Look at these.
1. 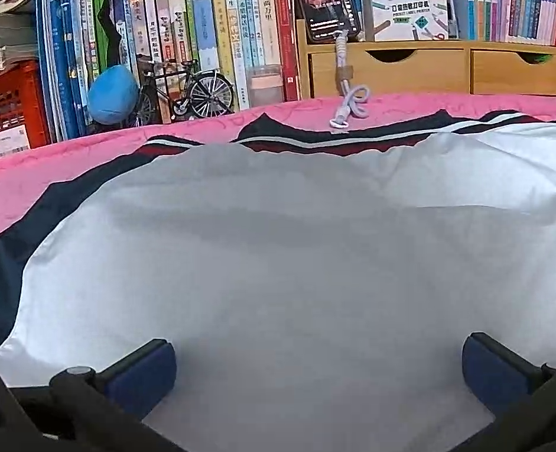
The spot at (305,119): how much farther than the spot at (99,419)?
441 mm

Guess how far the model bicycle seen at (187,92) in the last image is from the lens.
596 mm

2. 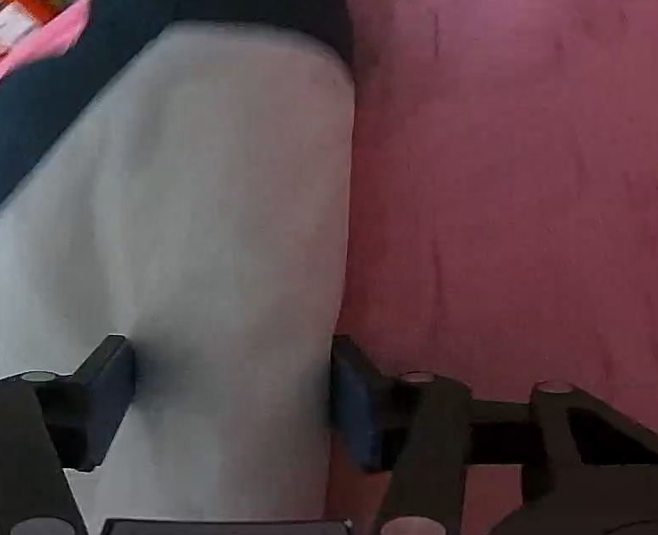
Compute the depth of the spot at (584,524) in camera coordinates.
62 mm

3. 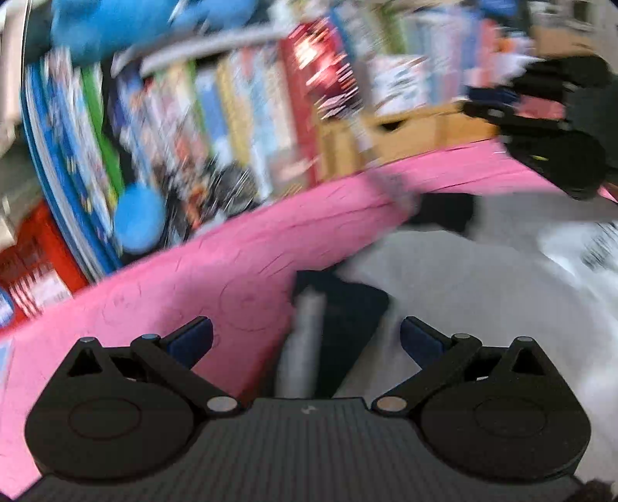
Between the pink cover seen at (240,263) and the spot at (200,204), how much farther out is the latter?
90 mm

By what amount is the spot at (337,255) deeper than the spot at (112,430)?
232 mm

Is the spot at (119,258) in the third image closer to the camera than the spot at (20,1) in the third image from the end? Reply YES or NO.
YES

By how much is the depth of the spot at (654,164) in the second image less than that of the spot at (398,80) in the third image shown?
237 mm

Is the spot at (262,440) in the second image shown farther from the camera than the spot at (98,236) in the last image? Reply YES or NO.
NO

